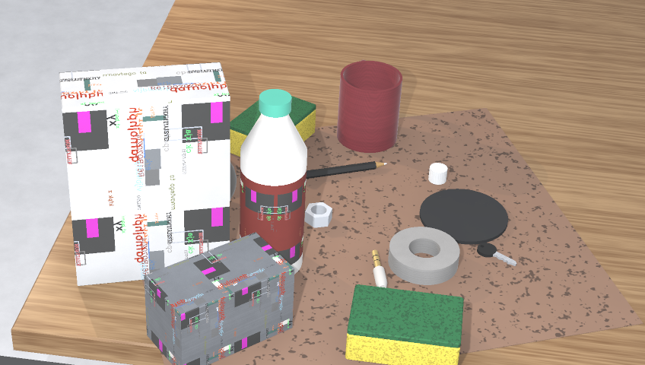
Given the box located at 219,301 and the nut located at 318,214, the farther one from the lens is the nut.
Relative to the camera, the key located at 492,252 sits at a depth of 128 centimetres.
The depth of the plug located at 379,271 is 124 centimetres.
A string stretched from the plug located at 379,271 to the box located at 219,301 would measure 20 centimetres.
